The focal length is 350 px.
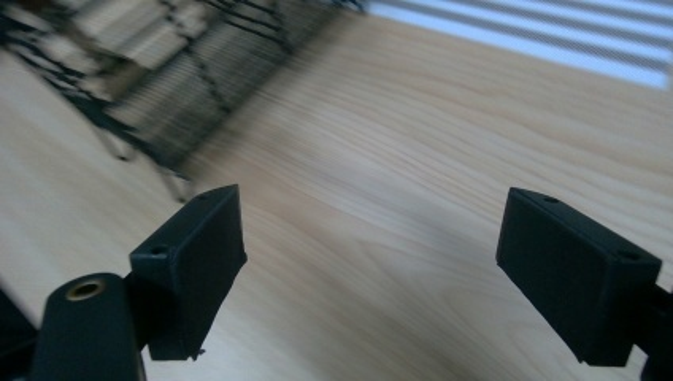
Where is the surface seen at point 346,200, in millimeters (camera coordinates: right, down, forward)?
(6, 6, 196)

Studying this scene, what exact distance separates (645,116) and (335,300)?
0.205m

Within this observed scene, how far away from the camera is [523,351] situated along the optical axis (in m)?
0.148

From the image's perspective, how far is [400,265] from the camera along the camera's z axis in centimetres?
17.4

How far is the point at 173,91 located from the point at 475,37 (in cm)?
22.8

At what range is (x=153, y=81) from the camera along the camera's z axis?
0.270 metres

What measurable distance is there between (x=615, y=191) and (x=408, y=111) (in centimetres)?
12.0

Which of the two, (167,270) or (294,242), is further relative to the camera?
(294,242)

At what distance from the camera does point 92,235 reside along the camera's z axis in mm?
207

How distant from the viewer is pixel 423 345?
154 millimetres

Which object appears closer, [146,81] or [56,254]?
[56,254]

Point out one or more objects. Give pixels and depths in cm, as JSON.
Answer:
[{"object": "rack", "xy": [159, 72], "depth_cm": 27.5}]

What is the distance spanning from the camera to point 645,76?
0.212 metres

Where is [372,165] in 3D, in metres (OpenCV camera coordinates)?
(0.022, -0.014, 0.206)

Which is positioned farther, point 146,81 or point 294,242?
point 146,81

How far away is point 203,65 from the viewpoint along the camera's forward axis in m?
0.269

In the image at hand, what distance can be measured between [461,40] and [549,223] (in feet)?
0.696

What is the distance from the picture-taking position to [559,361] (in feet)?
0.474
